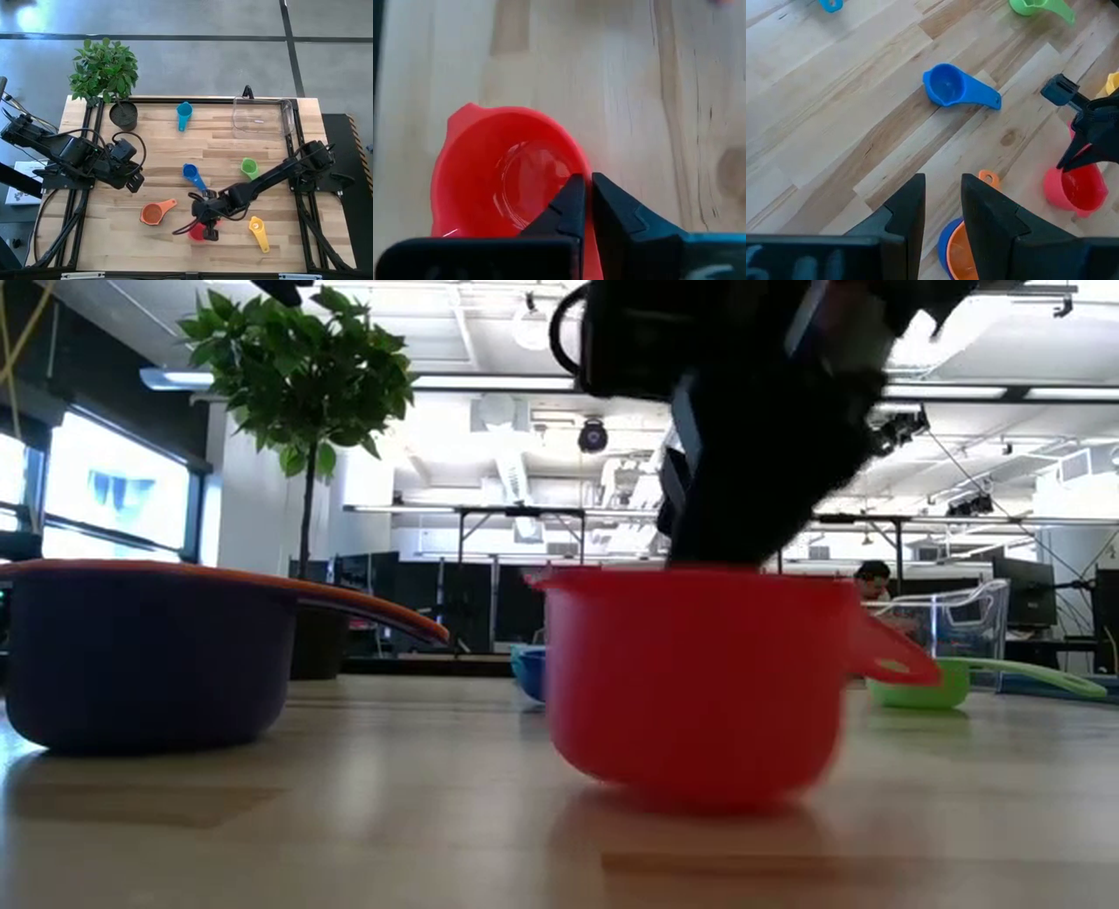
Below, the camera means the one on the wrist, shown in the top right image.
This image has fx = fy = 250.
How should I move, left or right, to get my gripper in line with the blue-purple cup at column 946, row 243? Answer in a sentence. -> To reach the blue-purple cup at column 946, row 243, the hand has to go right.
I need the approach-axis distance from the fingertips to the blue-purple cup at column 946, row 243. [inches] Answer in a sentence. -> The approach depth from the fingertips to the blue-purple cup at column 946, row 243 is about 5.6 in.
